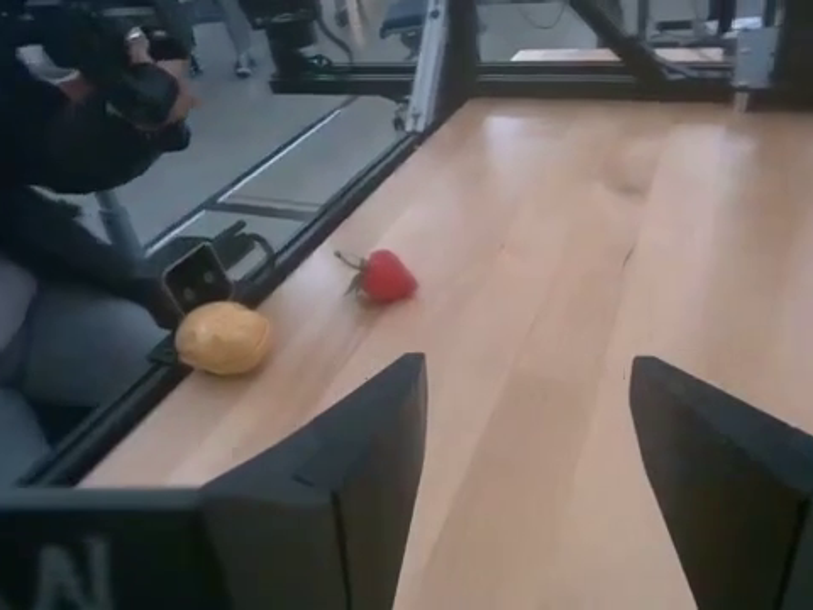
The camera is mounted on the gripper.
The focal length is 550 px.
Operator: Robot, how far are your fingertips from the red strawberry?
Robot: The red strawberry is 256 mm away.
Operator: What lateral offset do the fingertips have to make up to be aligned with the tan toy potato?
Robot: 150 mm to the left, more or less.
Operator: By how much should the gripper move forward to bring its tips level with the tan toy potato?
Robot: That'd be 186 mm.
